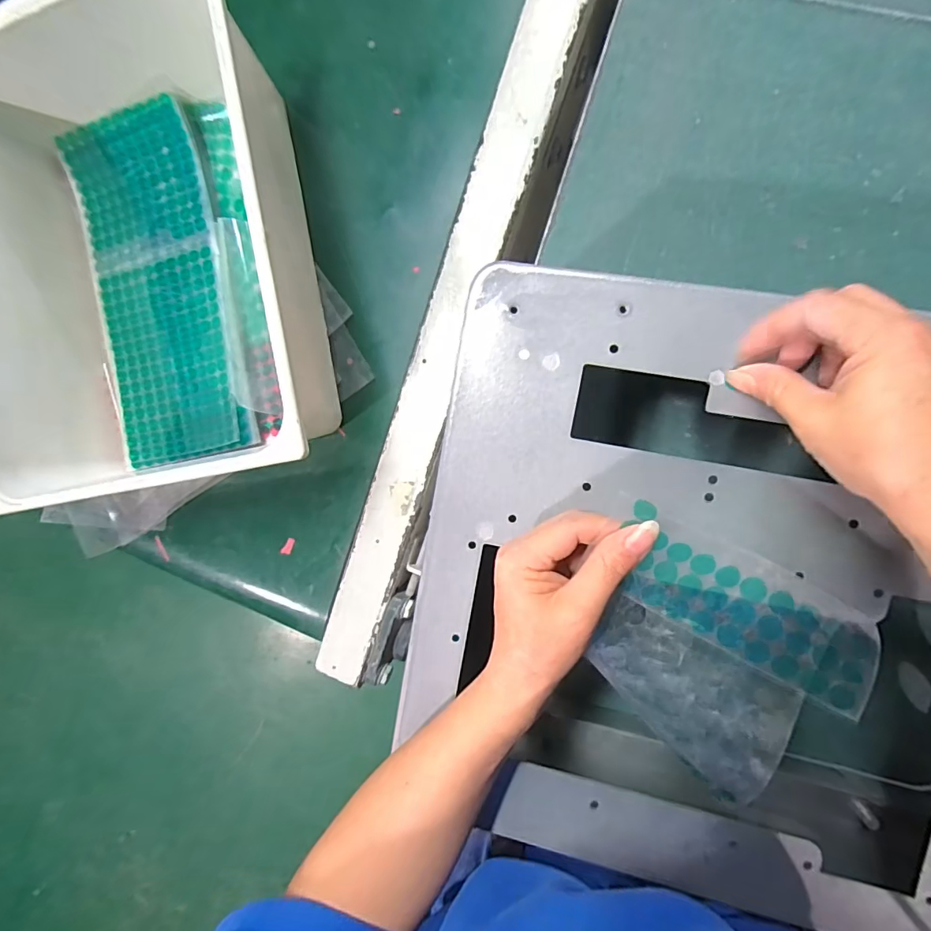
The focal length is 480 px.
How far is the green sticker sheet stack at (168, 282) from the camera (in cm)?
44.1
